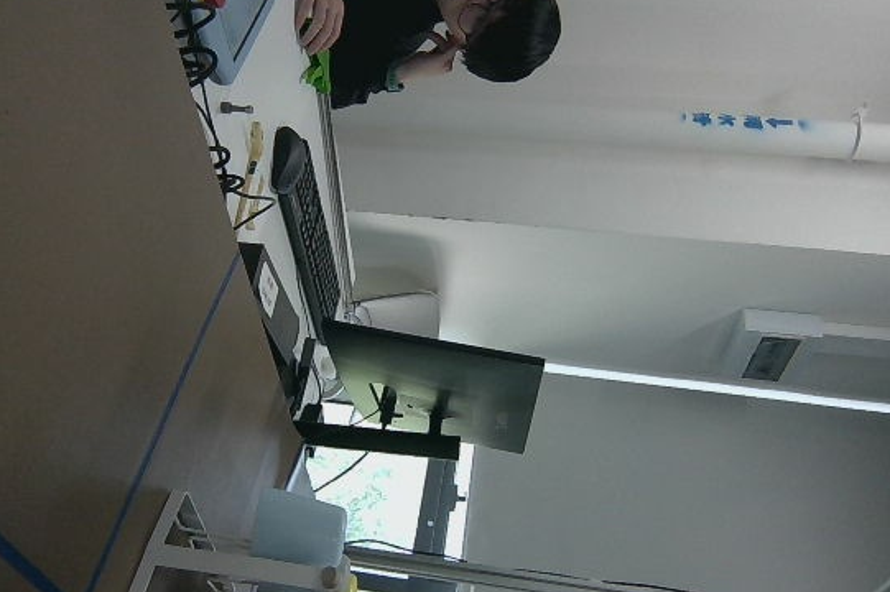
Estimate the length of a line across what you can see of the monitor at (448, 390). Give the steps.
True span ≈ 31.5 cm
Opposite edges: (336, 370), (533, 406)
Span in the image = √((533 - 336)² + (406 - 370)²) = 200 px
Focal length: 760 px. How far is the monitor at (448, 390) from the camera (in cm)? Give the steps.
Depth = focal length × true span / span in the image = 760 × 31.5 / 200 = 119.7 cm
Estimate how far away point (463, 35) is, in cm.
146.1
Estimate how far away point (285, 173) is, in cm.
121.5
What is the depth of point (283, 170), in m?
1.209
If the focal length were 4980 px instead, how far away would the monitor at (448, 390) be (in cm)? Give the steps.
Depth = focal length × true span / span in the image = 4980 × 31.5 / 200 = 784.4 cm
